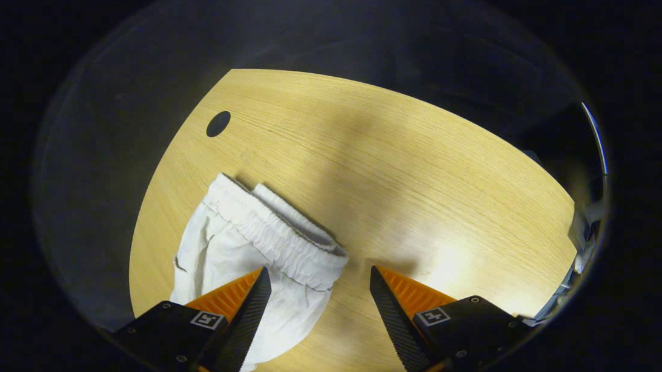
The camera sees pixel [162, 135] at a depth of 27.3 cm.
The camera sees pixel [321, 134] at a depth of 20.7 cm.
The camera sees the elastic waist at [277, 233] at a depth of 16.4 cm.
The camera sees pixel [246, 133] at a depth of 23.6 cm.
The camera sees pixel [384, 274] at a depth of 12.5 cm.
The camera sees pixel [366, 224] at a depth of 16.9 cm.
